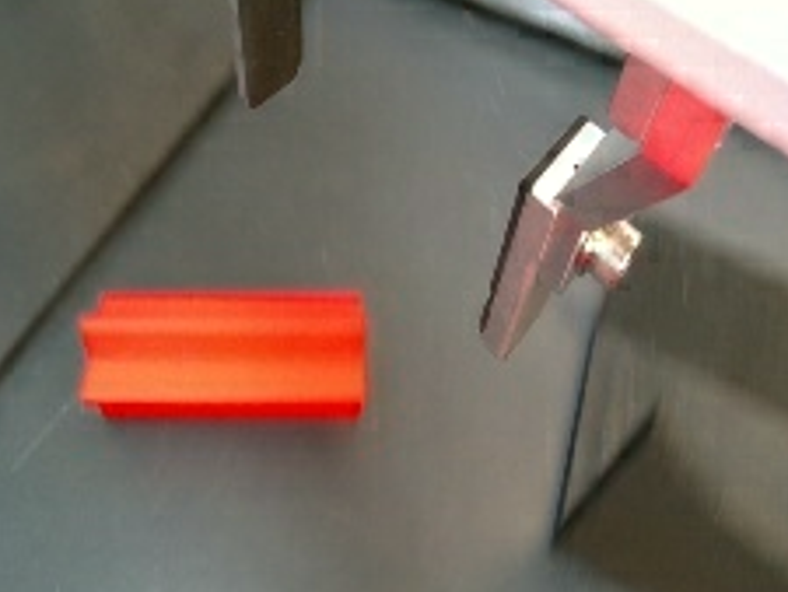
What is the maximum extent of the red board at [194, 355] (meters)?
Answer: Approx. 0.099 metres
